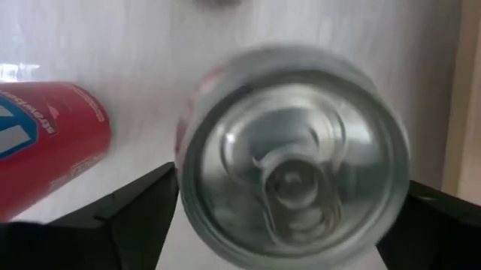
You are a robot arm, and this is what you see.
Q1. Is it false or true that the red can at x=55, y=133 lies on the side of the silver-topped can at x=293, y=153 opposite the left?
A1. false

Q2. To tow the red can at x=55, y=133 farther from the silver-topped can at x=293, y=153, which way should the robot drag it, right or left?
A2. left

